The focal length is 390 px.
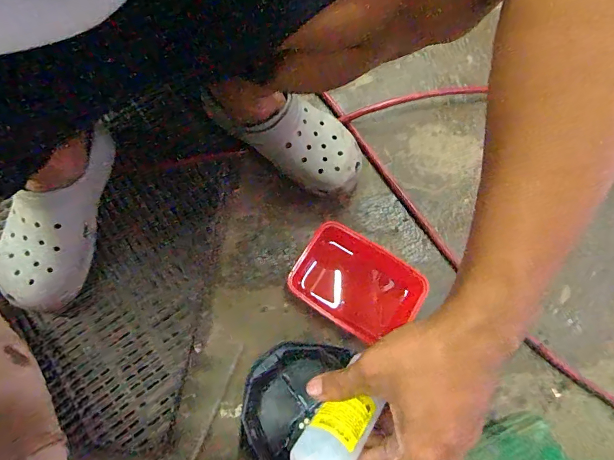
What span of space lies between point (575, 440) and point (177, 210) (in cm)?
64.1

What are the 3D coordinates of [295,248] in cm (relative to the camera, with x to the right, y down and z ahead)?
(-1.8, 2.8, 60.4)

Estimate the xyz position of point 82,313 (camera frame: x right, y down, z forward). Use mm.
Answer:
(-310, 114, 546)

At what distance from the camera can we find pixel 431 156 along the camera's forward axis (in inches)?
26.20

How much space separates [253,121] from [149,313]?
0.319 m

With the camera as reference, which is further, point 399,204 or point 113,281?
point 399,204

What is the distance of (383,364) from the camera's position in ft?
0.914

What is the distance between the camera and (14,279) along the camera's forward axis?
510 millimetres

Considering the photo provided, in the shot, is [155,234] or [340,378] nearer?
[340,378]

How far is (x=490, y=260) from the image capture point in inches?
9.11

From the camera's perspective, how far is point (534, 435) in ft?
1.636

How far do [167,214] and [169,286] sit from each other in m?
0.108

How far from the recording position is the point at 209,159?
1.990ft

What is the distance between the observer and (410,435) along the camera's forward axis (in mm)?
262

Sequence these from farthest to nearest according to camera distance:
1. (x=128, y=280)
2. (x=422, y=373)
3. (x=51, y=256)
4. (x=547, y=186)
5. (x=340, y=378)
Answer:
(x=128, y=280), (x=51, y=256), (x=340, y=378), (x=422, y=373), (x=547, y=186)

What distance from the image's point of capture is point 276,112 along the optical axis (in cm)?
57.7

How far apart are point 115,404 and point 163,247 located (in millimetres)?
215

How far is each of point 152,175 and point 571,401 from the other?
68.1cm

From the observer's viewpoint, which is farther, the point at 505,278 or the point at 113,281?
the point at 113,281

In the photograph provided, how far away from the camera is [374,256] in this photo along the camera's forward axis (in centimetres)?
55.6

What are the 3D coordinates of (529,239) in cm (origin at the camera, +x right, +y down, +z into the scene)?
(12.3, 0.5, 21.6)

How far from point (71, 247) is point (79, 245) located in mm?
12

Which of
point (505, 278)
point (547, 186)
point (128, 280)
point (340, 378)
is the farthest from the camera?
point (128, 280)
